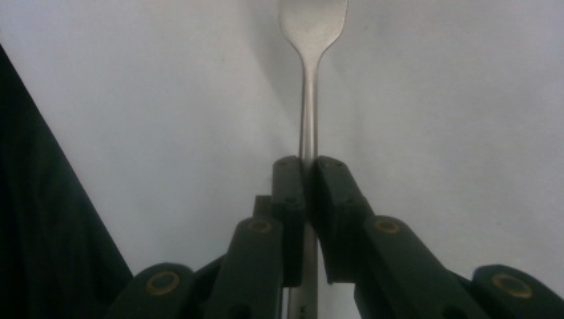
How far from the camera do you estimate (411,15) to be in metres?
0.133

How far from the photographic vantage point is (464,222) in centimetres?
13.8

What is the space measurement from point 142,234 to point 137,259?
1.3 centimetres

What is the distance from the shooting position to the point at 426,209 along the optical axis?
0.138 m

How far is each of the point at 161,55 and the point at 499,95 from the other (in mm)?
160

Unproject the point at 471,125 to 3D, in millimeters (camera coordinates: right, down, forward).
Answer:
(90, -16, 136)

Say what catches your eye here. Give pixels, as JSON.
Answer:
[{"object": "metal fork", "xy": [307, 100]}]

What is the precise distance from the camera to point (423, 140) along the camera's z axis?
5.37 inches

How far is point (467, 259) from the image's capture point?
139 millimetres

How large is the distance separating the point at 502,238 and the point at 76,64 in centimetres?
22.0

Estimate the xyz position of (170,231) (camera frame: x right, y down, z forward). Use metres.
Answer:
(-0.054, 0.035, 0.141)

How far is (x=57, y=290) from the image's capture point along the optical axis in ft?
0.624

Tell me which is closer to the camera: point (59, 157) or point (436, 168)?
point (436, 168)

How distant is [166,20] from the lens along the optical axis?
0.135 metres

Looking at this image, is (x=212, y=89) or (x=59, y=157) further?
(x=59, y=157)

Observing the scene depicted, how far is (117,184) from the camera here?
14.0 cm

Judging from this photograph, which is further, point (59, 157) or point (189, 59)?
point (59, 157)

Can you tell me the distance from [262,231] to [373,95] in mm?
95
